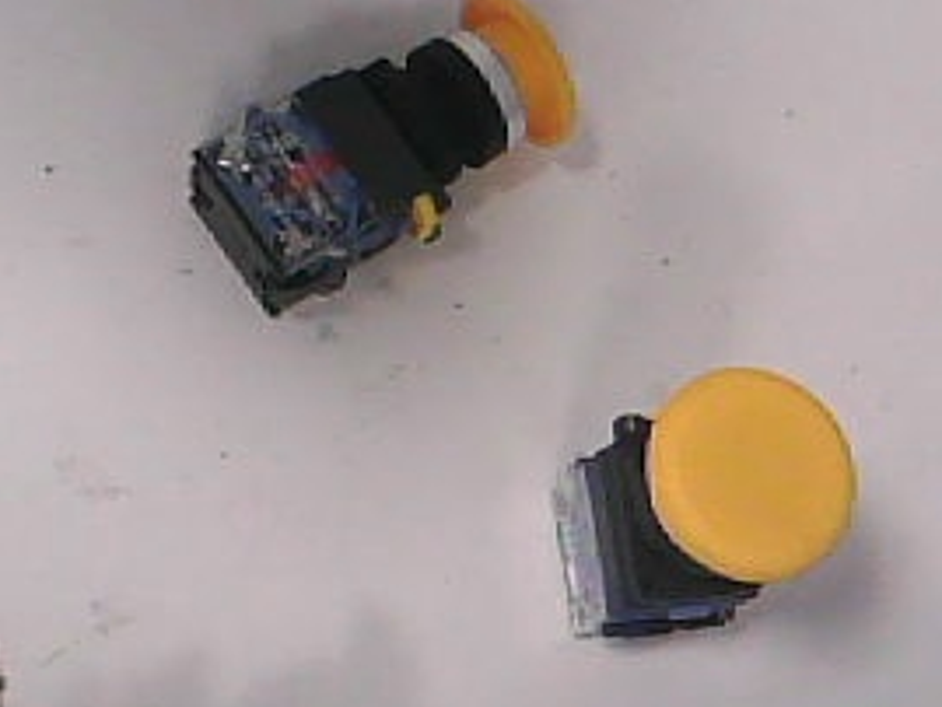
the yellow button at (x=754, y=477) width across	0.037 m
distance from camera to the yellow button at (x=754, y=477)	0.298 m
